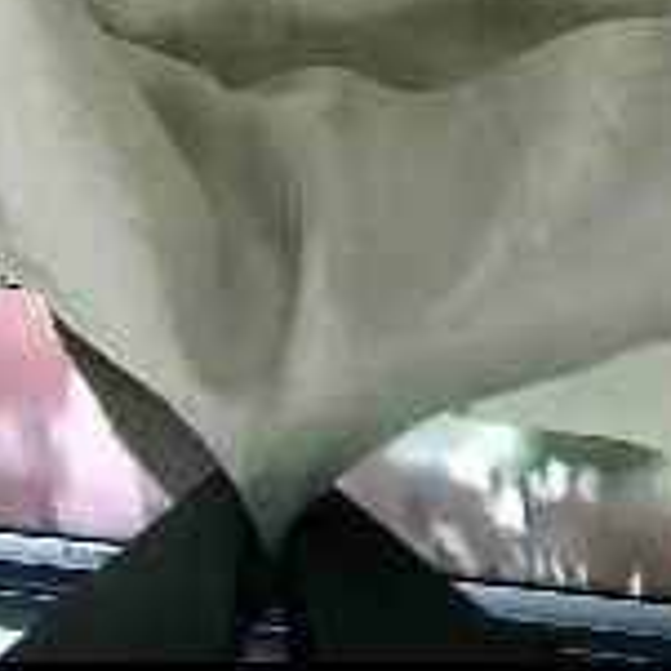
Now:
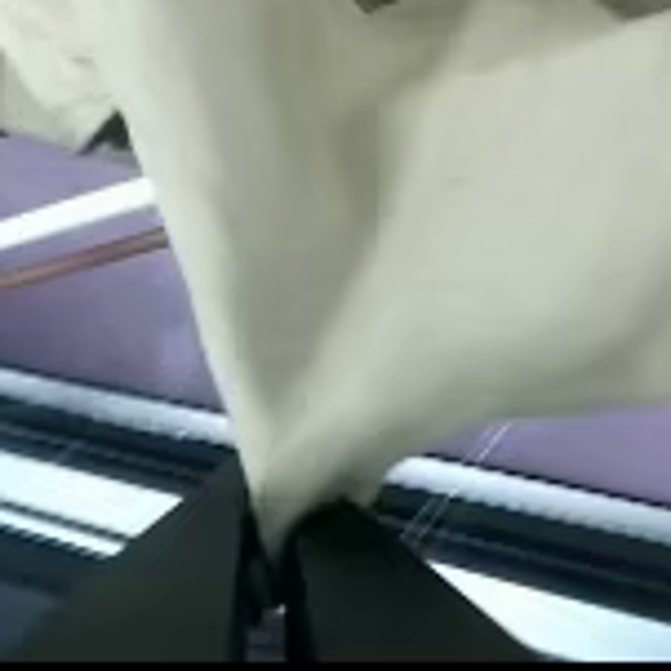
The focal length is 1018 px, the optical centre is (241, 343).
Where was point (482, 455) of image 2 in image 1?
hidden
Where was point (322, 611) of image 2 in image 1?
on the gripper
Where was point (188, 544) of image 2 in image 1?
on the gripper
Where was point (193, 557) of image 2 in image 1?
on the gripper
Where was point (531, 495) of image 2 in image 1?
hidden
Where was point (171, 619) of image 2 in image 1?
on the gripper
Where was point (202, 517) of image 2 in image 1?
on the gripper
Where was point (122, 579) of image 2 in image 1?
on the gripper
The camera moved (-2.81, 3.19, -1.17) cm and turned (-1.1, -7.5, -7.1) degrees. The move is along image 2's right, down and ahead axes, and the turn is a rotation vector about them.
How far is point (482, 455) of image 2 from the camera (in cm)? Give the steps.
In image 1: hidden, so can't triangulate
Estimated depth ≈ 38.4 cm
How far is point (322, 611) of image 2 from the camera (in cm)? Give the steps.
In image 1: it moves with the camera, so can't triangulate
Estimated depth ≈ 11.1 cm
